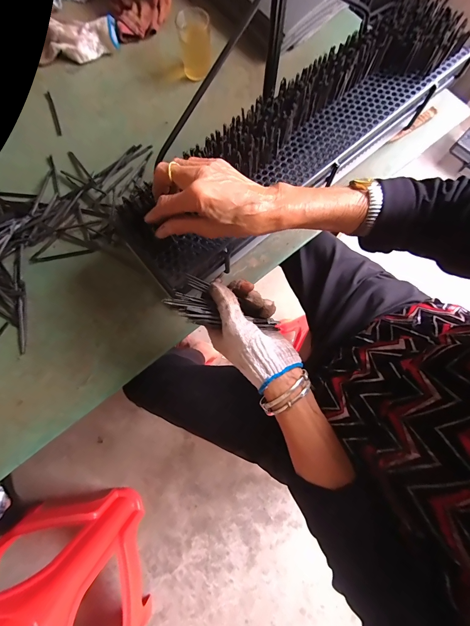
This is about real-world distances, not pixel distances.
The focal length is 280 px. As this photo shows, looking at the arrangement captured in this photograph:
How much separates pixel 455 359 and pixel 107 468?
3.469 feet

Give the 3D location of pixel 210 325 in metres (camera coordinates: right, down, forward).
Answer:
(-0.028, 0.014, 0.332)

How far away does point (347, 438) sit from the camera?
0.35 meters

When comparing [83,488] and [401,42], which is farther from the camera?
[83,488]

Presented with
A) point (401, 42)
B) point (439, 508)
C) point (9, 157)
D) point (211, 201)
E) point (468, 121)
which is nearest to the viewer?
point (439, 508)

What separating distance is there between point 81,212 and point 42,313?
0.18 m

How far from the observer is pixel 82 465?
3.079 ft

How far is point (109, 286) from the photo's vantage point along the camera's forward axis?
460 mm

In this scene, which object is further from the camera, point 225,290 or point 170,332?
point 170,332

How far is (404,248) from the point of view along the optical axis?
0.37 m

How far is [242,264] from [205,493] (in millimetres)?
844

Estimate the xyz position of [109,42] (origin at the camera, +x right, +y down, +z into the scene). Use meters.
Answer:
(-0.246, -0.532, 0.556)

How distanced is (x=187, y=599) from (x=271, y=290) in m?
1.04

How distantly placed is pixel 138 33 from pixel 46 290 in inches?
21.46

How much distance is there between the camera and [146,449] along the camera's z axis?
3.294 feet

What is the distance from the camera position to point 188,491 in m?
0.94

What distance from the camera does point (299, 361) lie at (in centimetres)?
30.7

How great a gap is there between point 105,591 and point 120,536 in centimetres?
24.7

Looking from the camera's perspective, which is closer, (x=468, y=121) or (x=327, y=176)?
(x=327, y=176)

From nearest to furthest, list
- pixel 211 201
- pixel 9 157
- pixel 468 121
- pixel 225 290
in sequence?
pixel 211 201, pixel 225 290, pixel 9 157, pixel 468 121

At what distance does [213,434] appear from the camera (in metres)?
0.52

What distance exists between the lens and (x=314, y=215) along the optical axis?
30.2cm

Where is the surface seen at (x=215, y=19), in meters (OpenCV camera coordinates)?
(-0.042, -0.615, 0.593)
